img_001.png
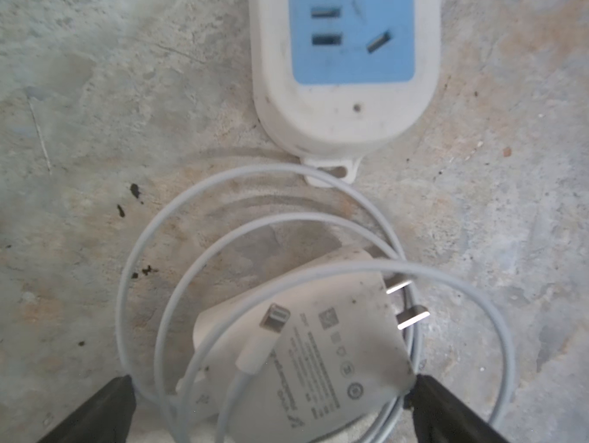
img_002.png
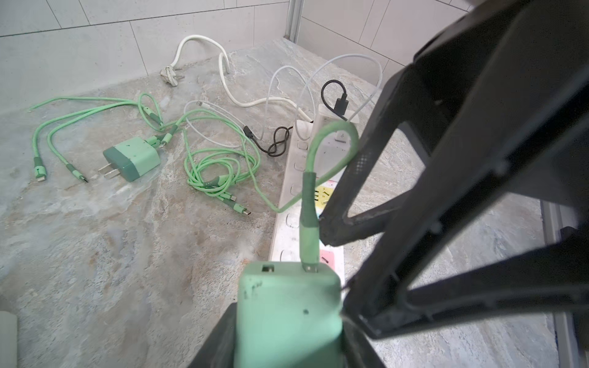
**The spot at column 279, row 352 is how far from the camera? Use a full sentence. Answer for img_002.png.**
The depth of the spot at column 279, row 352 is 7.4 cm.

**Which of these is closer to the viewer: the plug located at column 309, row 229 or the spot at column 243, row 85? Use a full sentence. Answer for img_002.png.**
In the depth comparison of the plug located at column 309, row 229 and the spot at column 243, row 85, the closer one is the plug located at column 309, row 229.

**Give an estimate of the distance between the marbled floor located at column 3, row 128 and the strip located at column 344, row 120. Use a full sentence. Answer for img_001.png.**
The vector from the marbled floor located at column 3, row 128 to the strip located at column 344, row 120 has a length of 11.0 cm.

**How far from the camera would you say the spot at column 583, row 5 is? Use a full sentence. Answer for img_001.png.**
The depth of the spot at column 583, row 5 is 12.4 cm.

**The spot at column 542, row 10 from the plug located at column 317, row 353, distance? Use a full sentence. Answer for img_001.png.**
The distance of the spot at column 542, row 10 from the plug located at column 317, row 353 is about 14.7 cm.

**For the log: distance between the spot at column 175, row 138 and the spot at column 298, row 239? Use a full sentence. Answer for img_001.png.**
In the real scene, the spot at column 175, row 138 and the spot at column 298, row 239 are separated by 5.6 cm, point to point.

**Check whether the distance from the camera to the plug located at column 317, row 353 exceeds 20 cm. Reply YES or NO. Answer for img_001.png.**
NO

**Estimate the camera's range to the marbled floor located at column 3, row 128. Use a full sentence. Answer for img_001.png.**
From where the picture was taken, the marbled floor located at column 3, row 128 is about 8.8 cm away.

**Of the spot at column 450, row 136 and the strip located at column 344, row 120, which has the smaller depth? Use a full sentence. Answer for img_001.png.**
Of the two, the spot at column 450, row 136 and the strip located at column 344, row 120, the one nearest the camera is the strip located at column 344, row 120.

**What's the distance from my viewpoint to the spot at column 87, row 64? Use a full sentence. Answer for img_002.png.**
The distance from the camera to the spot at column 87, row 64 is 35.2 cm.

